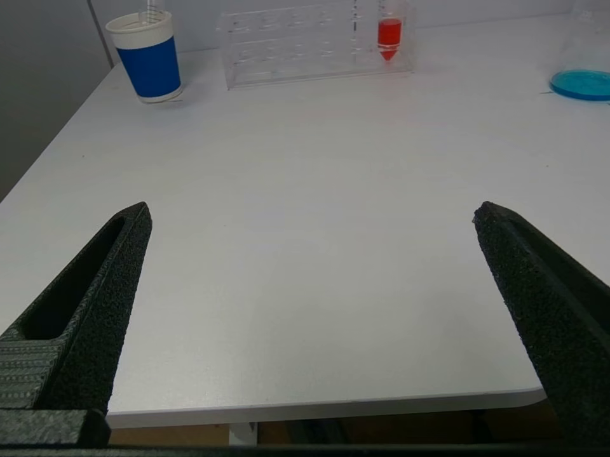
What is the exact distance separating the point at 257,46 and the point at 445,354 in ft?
1.532

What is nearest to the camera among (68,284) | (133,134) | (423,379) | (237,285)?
(68,284)

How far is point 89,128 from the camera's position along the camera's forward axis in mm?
483

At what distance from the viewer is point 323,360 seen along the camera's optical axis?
0.768 ft

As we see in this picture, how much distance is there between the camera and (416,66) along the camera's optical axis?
547 millimetres

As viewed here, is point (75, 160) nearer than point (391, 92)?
Yes

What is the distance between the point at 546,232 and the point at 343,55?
357mm

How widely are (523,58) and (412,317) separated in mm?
458

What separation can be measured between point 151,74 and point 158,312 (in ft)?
1.172

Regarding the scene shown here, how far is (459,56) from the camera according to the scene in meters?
0.567

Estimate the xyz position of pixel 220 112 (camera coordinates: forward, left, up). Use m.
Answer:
(0.488, 0.102, 0.140)

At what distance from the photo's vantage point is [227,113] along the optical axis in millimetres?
484

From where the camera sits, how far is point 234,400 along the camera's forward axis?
0.718ft

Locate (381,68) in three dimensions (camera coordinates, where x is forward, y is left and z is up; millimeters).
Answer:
(544, -100, 211)

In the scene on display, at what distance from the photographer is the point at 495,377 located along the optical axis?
222 mm

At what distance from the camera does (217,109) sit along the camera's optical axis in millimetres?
495

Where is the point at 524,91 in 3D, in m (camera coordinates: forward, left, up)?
(0.472, -0.246, 0.154)

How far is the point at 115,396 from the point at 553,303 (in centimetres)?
22.2

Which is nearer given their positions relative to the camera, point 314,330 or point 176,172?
point 314,330

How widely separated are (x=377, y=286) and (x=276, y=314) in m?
0.069

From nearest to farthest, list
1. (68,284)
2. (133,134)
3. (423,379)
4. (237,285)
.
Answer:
(68,284), (423,379), (237,285), (133,134)

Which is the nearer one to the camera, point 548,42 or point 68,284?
point 68,284

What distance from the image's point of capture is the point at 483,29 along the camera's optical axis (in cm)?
64.1
